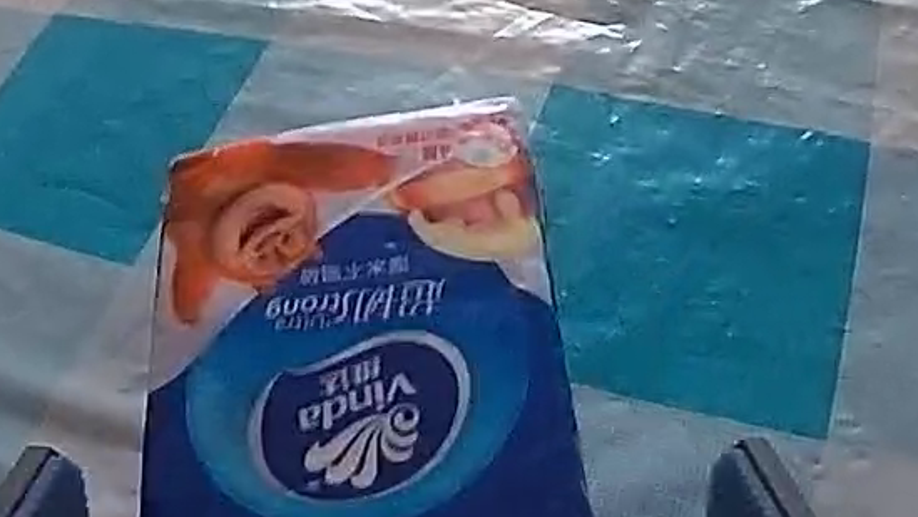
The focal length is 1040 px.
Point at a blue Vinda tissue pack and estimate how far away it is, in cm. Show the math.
Position in the image: (358, 450)
Edges: (145, 425), (566, 372)
Size in pixels = √((566 − 145)² + (425 − 372)²) = 424 px
Physical size ≈ 5.1 cm
Depth = focal length × physical size ÷ size in pixels = 1040 × 5.1 ÷ 424 = 12.5 cm
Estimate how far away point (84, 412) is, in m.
0.154
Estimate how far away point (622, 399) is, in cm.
14.1
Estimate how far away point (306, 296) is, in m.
0.129
